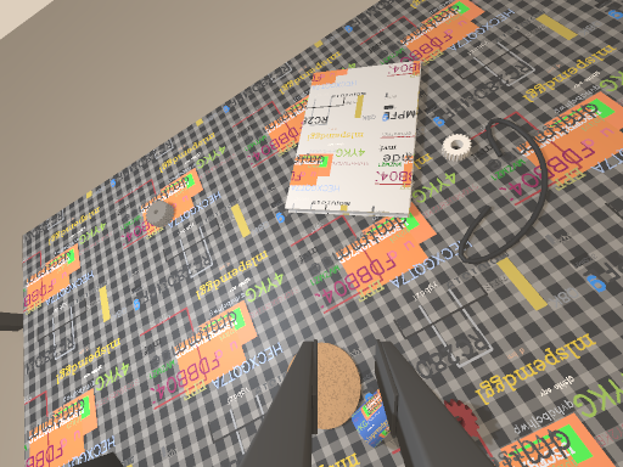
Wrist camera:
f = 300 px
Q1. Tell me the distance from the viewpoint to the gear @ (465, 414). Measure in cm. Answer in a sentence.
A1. The z-distance from the camera to the gear @ (465, 414) is 27.3 cm.

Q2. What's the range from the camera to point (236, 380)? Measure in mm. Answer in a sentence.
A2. The depth of point (236, 380) is 366 mm.

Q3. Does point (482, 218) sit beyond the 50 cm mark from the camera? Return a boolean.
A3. False

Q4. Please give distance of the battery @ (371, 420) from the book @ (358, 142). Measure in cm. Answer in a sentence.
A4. The Euclidean distance from the battery @ (371, 420) to the book @ (358, 142) measures 32.8 cm.

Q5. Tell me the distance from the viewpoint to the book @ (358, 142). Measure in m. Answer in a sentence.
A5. The book @ (358, 142) appears at a camera distance of 0.414 m.

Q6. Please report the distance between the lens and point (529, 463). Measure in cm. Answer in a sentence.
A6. In camera coordinates, point (529, 463) has a depth of 26.5 cm.

